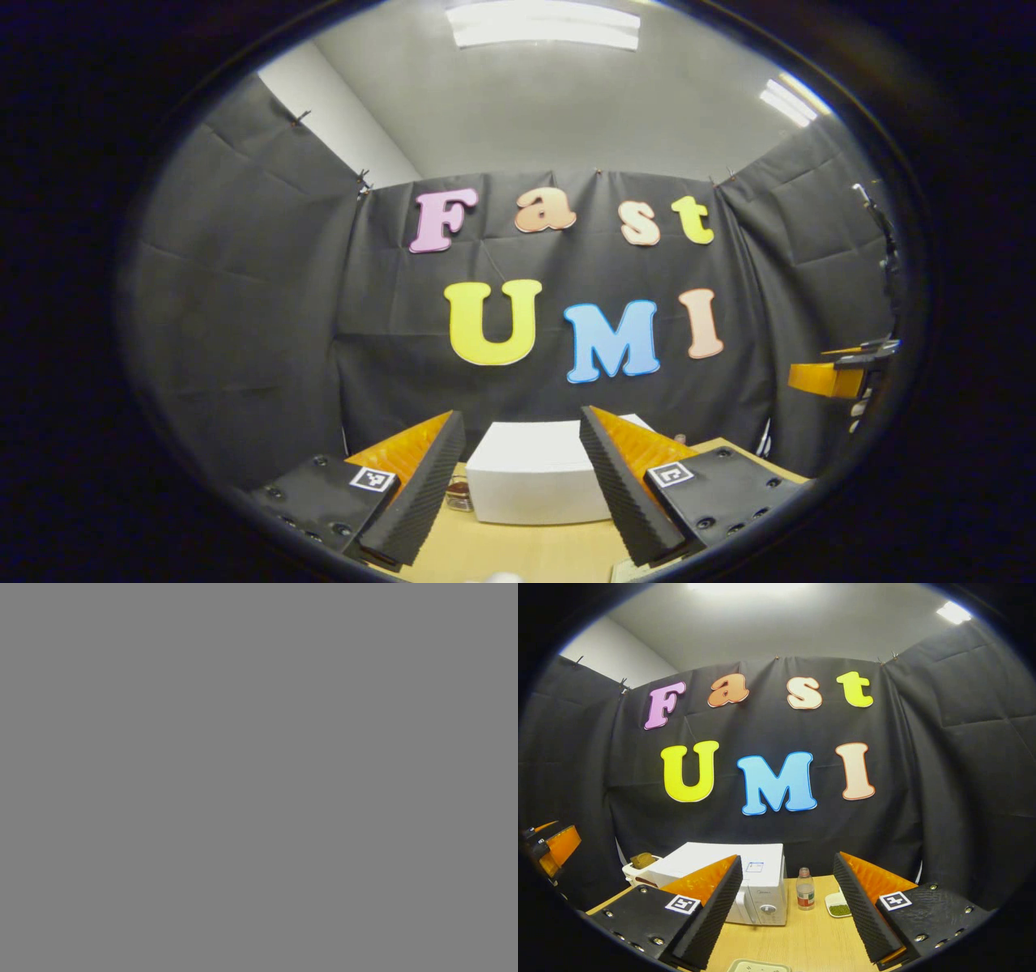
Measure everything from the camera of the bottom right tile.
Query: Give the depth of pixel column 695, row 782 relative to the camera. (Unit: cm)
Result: 82.5 centimetres.
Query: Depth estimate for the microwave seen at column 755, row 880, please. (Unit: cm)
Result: 40.3 centimetres.
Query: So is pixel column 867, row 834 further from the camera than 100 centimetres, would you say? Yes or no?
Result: No.
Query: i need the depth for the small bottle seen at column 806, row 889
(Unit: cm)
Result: 48.7 centimetres.
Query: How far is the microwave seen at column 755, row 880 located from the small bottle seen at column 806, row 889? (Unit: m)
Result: 0.201 metres.
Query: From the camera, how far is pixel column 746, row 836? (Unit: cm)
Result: 78.5 centimetres.
